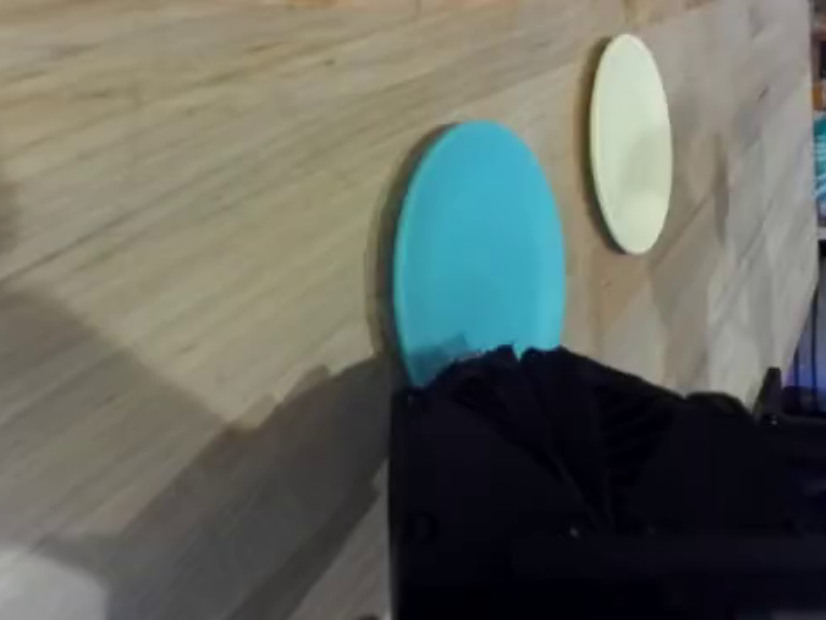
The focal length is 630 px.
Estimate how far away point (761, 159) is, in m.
0.629
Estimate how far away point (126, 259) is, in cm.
13.3
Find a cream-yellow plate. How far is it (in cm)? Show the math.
Location: (630, 117)
Edge pixels: (631, 37), (631, 252)
Size in the image = 252 - 37 = 215 px
Real size ≈ 11.3 cm
Distance from the camera = focal length · real size / size in the image = 630 · 11.3 / 215 = 33.1 cm
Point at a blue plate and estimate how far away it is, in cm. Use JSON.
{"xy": [477, 269], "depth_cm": 22.6}
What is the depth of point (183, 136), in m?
0.142
